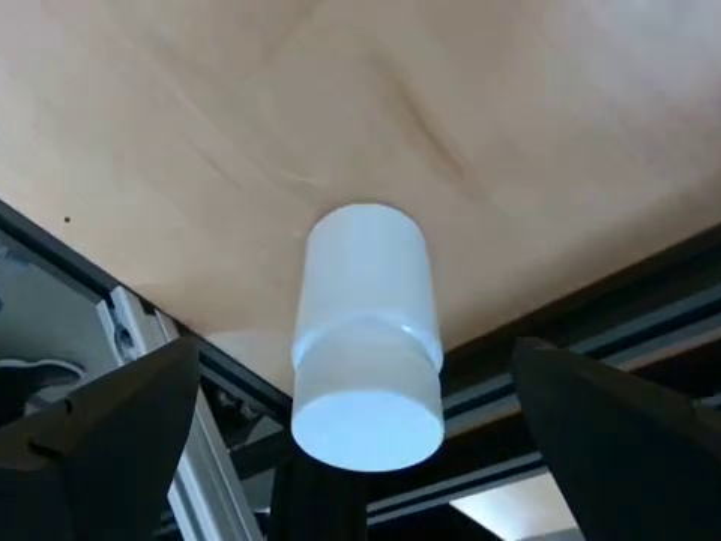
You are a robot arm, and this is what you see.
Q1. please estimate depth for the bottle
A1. 12.5 centimeters

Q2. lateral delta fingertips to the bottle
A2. 0.5 centimeters to the right

